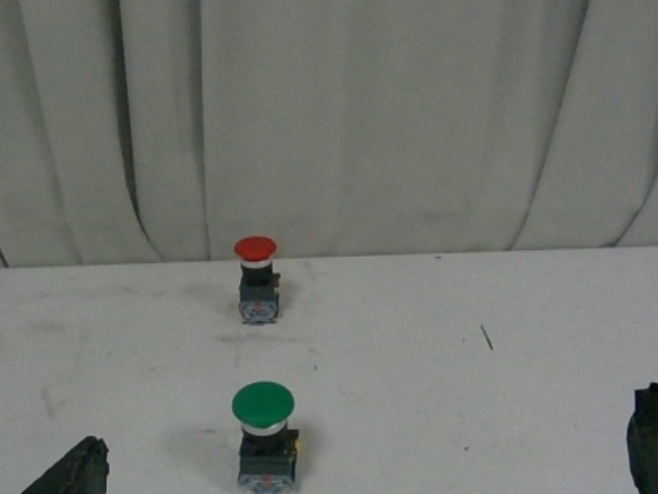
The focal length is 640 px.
> If the arm drove the camera straight at either of the green-capped button @ (262, 404) or the red-capped button @ (254, 247) at the same speed, which would leave more time to stop before impact?
the red-capped button
> If the green-capped button @ (262, 404) and the red-capped button @ (254, 247) were towed in a line straight toward the camera, would the red-capped button @ (254, 247) be in front?
no
